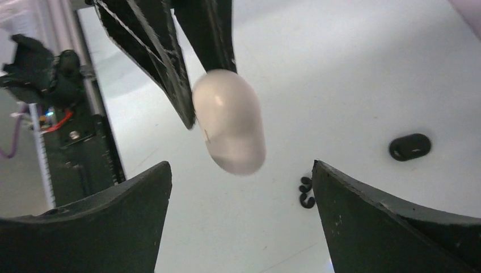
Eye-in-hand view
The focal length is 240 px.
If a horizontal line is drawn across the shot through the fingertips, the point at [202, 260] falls below it.
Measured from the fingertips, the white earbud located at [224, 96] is 5 centimeters away.
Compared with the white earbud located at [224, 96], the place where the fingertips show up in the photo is lower.
